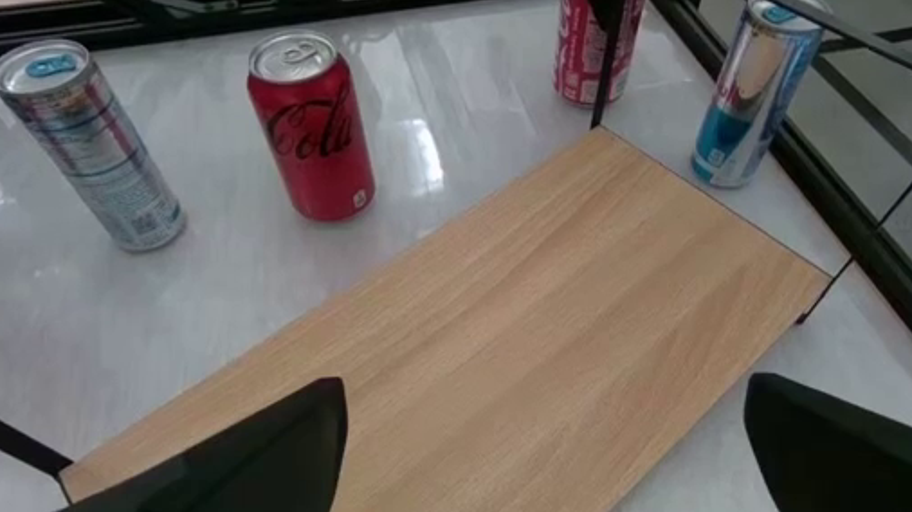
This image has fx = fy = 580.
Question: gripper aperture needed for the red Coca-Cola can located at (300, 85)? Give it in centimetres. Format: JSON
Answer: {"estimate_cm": 6.2}

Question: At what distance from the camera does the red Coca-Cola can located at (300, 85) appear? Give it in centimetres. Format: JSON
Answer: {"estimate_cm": 35.0}

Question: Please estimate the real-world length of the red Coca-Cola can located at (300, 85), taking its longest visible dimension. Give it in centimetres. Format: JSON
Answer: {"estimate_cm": 12.8}

